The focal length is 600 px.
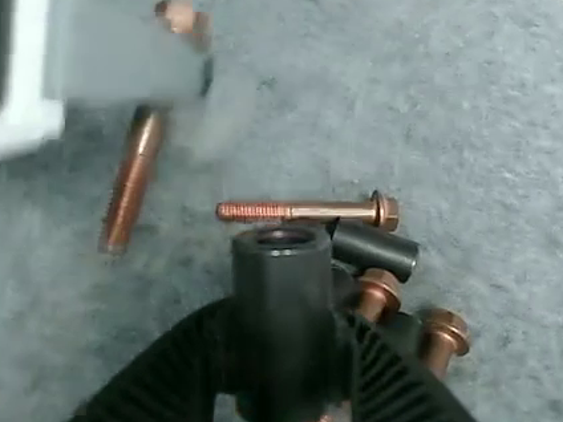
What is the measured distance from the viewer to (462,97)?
320 millimetres

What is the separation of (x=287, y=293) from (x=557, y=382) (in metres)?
0.149

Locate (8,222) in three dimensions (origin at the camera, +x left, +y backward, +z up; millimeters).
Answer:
(99, -224, -4)

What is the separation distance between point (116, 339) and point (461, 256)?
0.455 ft

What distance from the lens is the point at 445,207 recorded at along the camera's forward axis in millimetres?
263

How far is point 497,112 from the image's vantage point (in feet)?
1.039

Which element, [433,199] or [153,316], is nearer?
[153,316]

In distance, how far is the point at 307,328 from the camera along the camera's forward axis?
4.55 inches

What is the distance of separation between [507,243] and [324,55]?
142mm

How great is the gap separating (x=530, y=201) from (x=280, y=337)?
0.200m

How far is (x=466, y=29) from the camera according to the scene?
368 mm

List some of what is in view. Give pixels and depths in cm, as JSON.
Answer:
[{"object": "black sleeve", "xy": [279, 315], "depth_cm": 11.4}]

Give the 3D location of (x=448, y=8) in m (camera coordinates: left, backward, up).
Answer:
(-0.108, -0.382, 0.131)

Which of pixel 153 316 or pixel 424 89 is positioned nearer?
pixel 153 316

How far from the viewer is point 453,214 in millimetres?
261

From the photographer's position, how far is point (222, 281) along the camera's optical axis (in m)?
0.221

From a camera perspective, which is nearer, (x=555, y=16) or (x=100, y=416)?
(x=100, y=416)

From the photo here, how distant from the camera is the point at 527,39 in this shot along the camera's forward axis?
0.372 m
